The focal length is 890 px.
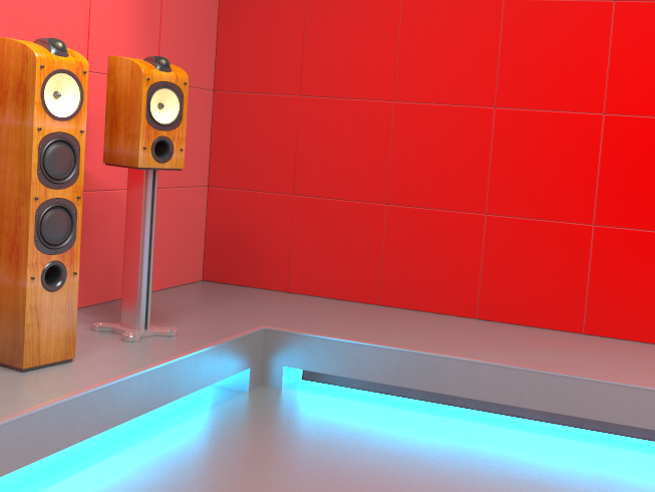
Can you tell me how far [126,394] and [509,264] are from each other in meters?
1.94

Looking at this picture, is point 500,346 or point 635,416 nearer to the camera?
point 635,416

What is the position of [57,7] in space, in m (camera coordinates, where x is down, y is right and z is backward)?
(-0.94, -1.06, -3.55)

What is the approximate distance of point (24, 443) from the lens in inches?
98.8

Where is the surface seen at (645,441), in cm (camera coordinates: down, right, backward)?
(74, 121, -332)

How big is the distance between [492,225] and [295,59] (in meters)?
1.30

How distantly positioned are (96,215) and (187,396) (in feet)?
3.00

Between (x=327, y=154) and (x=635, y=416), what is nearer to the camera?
(x=635, y=416)

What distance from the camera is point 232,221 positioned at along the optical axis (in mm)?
4679

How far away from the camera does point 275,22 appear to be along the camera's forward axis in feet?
14.7

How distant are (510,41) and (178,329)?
196 centimetres

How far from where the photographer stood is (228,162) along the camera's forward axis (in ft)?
15.3

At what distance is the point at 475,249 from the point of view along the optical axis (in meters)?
4.16

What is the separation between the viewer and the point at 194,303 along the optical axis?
13.6 ft

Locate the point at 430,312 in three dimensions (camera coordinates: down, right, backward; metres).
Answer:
(0.32, 0.50, -4.29)

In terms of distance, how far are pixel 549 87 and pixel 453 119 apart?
0.47 metres

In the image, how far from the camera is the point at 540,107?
13.1 ft

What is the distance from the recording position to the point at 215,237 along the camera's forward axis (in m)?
4.73

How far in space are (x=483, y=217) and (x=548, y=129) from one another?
0.51 metres

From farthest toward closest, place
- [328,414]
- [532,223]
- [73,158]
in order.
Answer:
[532,223] > [328,414] > [73,158]

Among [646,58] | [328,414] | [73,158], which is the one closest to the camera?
[73,158]

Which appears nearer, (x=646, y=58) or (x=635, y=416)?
(x=635, y=416)

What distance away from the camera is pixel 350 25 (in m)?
4.32
